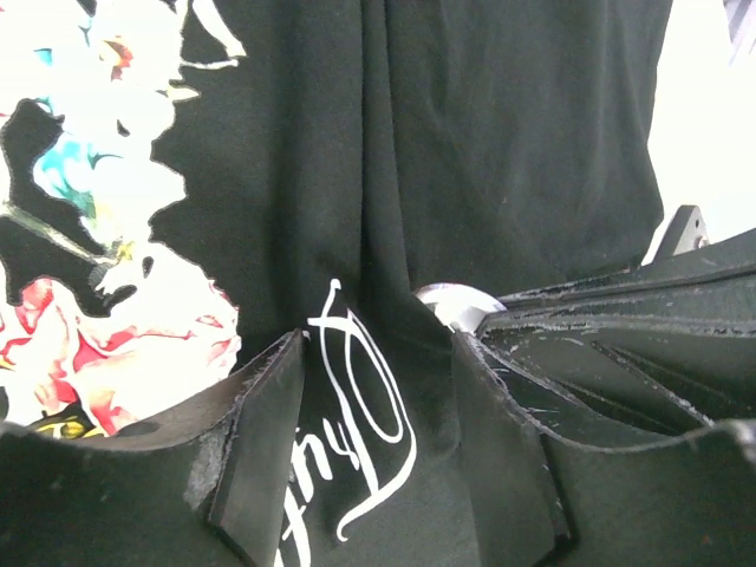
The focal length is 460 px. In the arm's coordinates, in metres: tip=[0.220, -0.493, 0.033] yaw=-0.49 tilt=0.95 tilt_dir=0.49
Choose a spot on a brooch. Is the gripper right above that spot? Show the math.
Brooch: pixel (455, 302)
Going straight down, the gripper lands at: (367, 338)
Offset right in the picture ≈ 0.019 m
Offset up in the picture ≈ 0.013 m
Picture right, in the arm's axes = (cos(yaw), sin(yaw)) = (cos(-0.49), sin(-0.49)) = (0.882, -0.471)
Picture up, in the arm's axes = (-sin(yaw), cos(yaw)) = (0.471, 0.882)
Move = offset right × picture right + offset up × picture up = 0.019 × (0.882, -0.471) + 0.013 × (0.471, 0.882) = (0.023, 0.003) m
Target = tip + move = (0.220, -0.493) + (0.023, 0.003) = (0.243, -0.490) m
Length of the move = √(0.023² + 0.003²) = 0.023 m
Lined up (within 0.02 m)? 0.023 ≥ 0.02, so no
